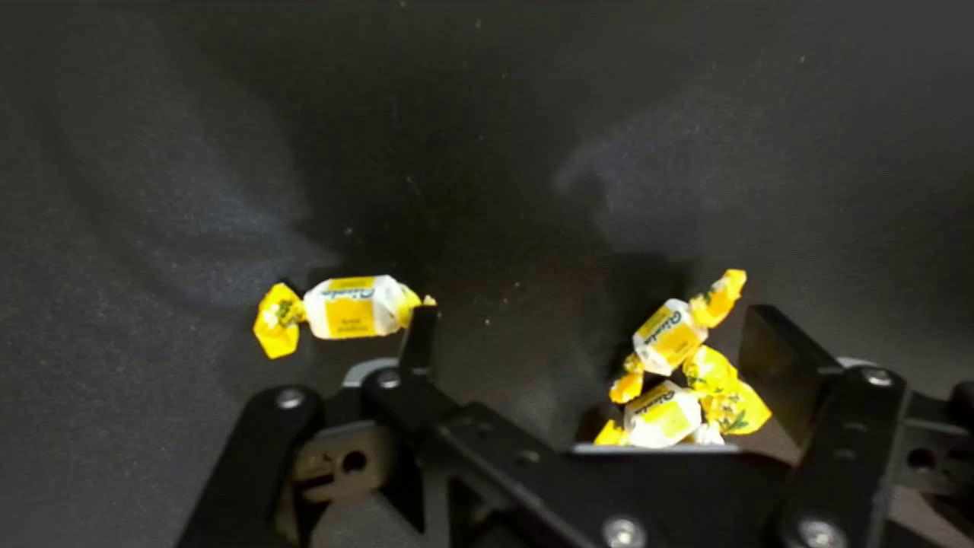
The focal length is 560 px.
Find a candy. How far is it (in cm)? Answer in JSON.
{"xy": [353, 307], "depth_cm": 15.3}
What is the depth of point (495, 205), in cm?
16.7
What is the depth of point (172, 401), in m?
0.17
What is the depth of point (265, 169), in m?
0.15
